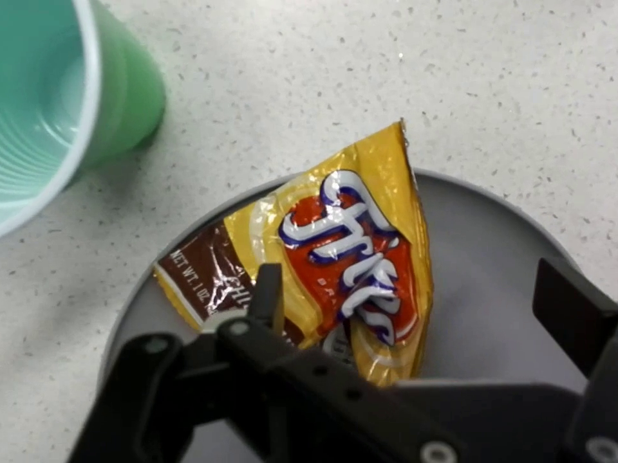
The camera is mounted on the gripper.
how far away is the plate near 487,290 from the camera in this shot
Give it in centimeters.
Somewhere near 24.0 centimeters.
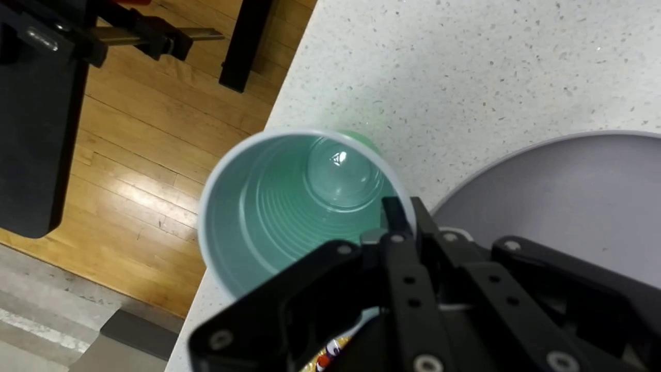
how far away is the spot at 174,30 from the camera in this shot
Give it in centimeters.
Somewhere near 33.5 centimeters.
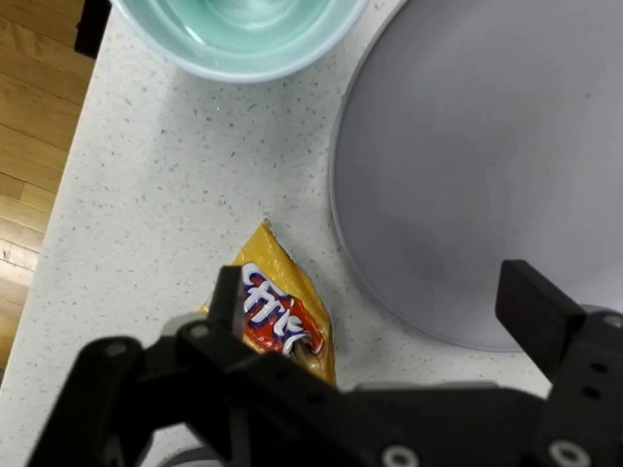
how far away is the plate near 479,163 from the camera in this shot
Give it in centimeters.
Somewhere near 29.9 centimeters.
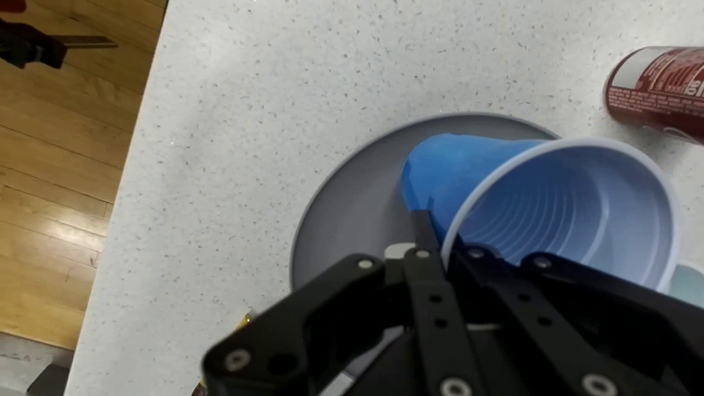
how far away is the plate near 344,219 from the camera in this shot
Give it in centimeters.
Somewhere near 31.6 centimeters.
